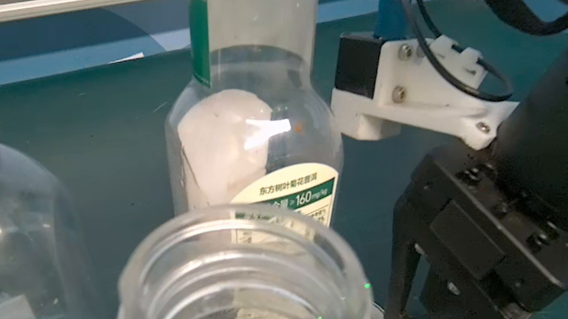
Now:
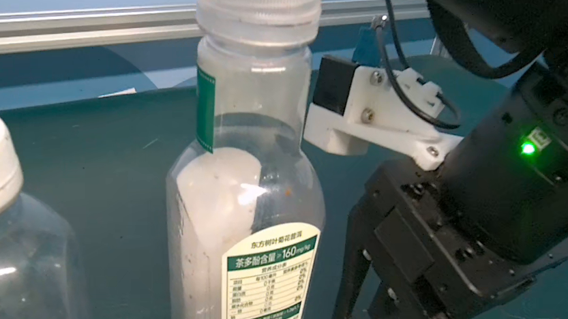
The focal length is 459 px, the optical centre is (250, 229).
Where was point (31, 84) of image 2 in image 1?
[36, 54]
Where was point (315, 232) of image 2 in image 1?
[332, 174]
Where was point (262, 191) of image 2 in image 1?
[271, 130]
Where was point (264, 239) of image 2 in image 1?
[274, 183]
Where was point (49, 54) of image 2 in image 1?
[51, 21]
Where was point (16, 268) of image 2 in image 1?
out of view
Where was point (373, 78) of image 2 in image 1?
moved
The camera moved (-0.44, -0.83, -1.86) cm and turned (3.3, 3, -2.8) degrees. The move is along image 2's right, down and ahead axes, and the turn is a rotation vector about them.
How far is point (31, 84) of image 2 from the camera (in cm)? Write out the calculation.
In image 1: (36, 54)
Lens distortion: small, but non-square pixels can throw off triangulation
Estimated depth ≈ 50.5 cm
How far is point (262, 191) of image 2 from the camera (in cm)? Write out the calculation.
In image 1: (271, 130)
Lens distortion: small, but non-square pixels can throw off triangulation
Estimated depth ≈ 16.6 cm
